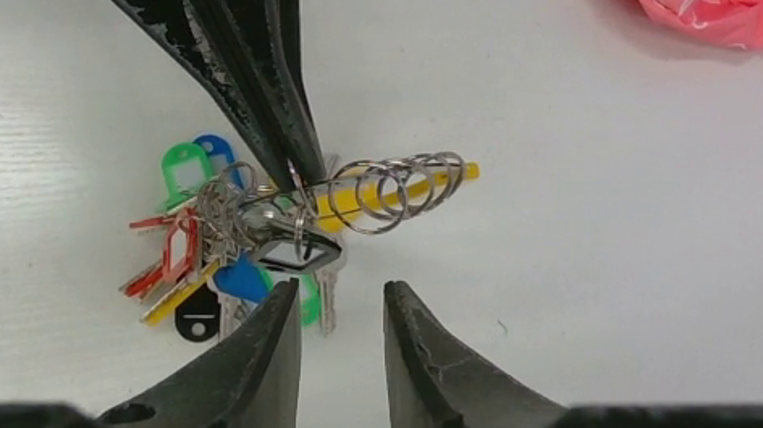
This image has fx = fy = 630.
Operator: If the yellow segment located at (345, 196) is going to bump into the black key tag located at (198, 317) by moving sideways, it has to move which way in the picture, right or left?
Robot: left
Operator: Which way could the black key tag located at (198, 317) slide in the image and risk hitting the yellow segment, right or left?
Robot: right
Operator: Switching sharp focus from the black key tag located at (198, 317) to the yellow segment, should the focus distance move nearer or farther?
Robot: nearer
